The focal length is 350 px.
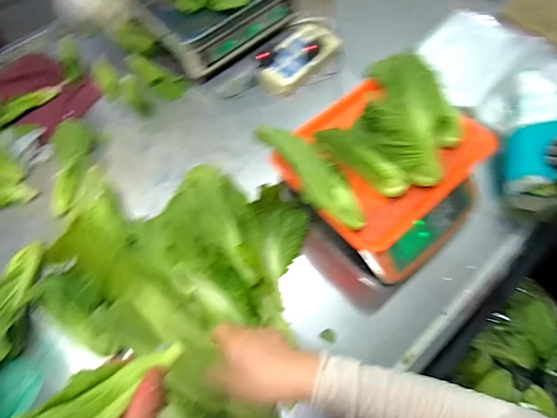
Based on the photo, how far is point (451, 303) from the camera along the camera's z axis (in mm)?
556

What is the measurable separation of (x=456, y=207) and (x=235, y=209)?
0.376 m

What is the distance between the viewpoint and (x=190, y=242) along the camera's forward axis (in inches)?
21.29

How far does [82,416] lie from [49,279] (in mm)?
336

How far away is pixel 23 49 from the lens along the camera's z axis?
2.670ft

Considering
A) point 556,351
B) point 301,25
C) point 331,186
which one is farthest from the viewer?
point 301,25

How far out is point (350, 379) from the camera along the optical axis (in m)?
0.332

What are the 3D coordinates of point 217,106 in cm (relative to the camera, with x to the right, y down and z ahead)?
(-13.2, -22.3, 75.3)

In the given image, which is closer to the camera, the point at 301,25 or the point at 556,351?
the point at 556,351

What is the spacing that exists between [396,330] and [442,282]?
0.376ft

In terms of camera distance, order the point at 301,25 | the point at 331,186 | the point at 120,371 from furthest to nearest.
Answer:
the point at 301,25 → the point at 331,186 → the point at 120,371

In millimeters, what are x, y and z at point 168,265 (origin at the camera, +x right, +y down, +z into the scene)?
(-173, 89, 543)

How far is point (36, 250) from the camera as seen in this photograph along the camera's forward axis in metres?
0.599

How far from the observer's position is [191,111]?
0.748 m

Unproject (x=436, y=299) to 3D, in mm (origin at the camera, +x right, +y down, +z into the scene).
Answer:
(255, 146, 561)

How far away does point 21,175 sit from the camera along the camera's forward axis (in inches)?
26.44

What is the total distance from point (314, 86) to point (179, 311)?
554mm

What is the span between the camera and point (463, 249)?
1.990 feet

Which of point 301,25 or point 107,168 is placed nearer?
point 107,168

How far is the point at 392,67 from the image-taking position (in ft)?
1.818

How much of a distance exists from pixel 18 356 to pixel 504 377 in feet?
2.692

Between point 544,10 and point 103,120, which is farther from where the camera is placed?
point 544,10

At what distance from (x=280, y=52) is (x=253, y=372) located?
0.652 meters
